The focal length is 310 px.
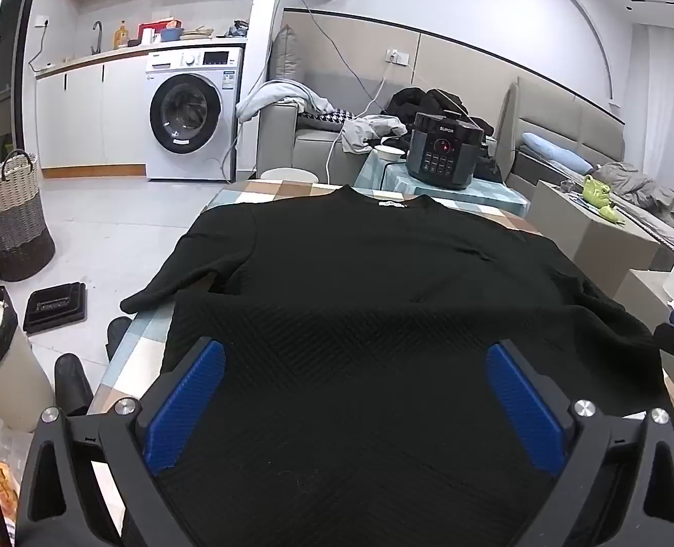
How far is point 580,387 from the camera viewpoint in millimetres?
304

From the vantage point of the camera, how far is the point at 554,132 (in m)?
2.406

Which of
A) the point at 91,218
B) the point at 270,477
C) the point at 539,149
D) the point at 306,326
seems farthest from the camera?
the point at 539,149

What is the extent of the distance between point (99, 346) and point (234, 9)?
102.00 inches

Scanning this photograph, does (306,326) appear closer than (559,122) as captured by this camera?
Yes

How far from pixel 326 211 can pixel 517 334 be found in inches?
16.94

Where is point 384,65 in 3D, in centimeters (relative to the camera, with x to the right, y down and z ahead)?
(38.2, -173.6, 217.8)

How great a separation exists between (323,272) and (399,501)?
321 millimetres

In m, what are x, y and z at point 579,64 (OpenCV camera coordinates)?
(2.549, -2.169, 1.983)

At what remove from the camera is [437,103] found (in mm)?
1982

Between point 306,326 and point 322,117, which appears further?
point 322,117

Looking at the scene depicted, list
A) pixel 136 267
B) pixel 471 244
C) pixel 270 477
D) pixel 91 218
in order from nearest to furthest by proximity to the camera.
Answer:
1. pixel 270 477
2. pixel 471 244
3. pixel 136 267
4. pixel 91 218

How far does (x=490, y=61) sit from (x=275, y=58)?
191.0 centimetres

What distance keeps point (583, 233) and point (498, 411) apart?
865 millimetres

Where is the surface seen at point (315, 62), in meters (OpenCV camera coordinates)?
(-0.193, -1.711, 2.126)

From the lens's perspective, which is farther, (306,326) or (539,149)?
(539,149)

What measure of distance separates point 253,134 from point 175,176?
0.703 metres

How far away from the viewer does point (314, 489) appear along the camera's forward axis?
199 mm

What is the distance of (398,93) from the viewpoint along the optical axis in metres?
2.093

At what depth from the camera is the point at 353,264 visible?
480 millimetres

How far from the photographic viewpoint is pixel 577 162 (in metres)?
2.145

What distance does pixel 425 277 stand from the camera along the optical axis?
47.5cm

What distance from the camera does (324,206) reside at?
0.652m
